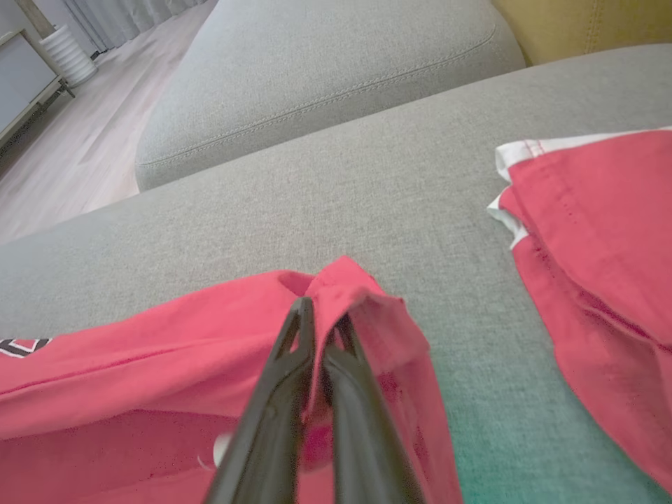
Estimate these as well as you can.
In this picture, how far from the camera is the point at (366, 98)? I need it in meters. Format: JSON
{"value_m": 0.414}
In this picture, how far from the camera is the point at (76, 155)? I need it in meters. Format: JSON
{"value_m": 1.645}
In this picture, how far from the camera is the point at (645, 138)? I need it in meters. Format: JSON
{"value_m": 0.148}
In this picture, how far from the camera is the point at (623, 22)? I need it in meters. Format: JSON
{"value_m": 0.338}
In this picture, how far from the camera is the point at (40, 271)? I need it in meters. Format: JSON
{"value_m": 0.285}
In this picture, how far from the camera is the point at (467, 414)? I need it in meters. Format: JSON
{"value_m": 0.126}
